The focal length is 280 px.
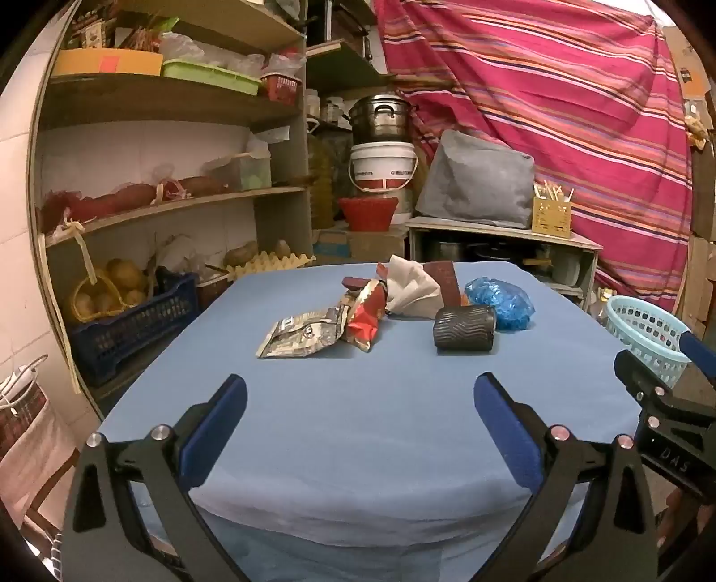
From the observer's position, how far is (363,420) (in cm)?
24.4

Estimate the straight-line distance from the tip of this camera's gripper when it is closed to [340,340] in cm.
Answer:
25.5

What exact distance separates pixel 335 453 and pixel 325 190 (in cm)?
111.1

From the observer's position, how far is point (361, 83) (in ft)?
3.72

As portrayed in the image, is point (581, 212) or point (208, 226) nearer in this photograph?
point (208, 226)

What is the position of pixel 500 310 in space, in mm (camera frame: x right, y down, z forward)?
(200, 24, 356)

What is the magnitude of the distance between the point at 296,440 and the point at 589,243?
109.6 cm

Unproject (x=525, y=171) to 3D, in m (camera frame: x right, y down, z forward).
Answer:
(0.630, -0.465, 0.830)

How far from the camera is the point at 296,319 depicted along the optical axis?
39.8 cm

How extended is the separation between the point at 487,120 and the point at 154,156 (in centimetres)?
139.6

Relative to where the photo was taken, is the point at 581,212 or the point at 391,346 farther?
the point at 581,212

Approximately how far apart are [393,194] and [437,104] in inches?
21.92

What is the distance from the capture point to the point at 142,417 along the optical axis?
0.22 m

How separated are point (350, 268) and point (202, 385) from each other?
0.45 m

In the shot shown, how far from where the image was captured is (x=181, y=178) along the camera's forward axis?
696mm

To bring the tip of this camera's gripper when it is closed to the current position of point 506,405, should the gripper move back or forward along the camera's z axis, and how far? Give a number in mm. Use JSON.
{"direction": "back", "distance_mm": 54}

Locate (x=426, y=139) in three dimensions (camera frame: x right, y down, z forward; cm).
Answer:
(34.7, -79.1, 122.4)

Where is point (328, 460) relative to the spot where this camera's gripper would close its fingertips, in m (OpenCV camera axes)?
(-0.025, 0.105, 0.070)

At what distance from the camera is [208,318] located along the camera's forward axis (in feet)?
1.52

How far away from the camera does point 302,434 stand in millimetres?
230

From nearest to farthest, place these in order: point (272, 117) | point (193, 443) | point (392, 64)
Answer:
point (193, 443) < point (272, 117) < point (392, 64)

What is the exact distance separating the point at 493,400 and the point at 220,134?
109.7 cm

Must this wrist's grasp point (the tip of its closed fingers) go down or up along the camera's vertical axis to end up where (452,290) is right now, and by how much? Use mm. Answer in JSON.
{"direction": "up", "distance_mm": 41}

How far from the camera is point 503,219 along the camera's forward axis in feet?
3.07

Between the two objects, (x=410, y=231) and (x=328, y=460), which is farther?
(x=410, y=231)

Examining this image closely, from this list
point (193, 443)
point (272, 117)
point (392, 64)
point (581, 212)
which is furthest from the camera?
point (392, 64)

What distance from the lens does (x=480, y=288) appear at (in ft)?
1.28
